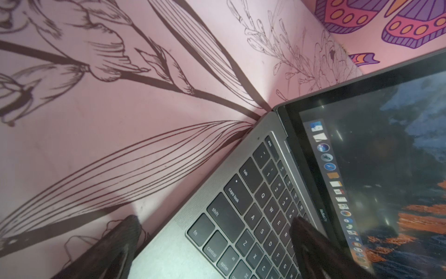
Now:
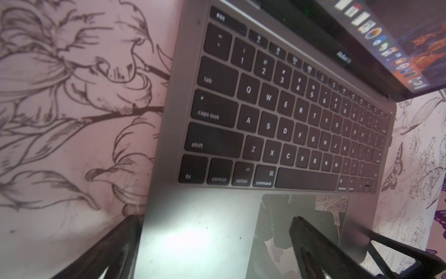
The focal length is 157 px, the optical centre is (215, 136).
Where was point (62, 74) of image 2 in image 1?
out of view
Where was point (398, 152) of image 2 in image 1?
hidden
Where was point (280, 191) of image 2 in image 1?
out of view
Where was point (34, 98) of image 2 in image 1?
out of view
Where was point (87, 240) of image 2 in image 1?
out of view
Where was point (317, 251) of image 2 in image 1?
on the gripper
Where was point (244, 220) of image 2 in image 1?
out of view
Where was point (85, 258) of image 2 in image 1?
on the gripper
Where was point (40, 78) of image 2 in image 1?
out of view
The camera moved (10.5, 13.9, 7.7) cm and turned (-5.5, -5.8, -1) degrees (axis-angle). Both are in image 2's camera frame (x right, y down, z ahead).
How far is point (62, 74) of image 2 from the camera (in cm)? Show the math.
Match in image 1: out of view, so can't triangulate
Depth by eye ≈ 7.2 cm
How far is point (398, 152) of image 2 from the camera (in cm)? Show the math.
Match in image 1: hidden, so can't triangulate
Depth by eye ≈ 26.3 cm
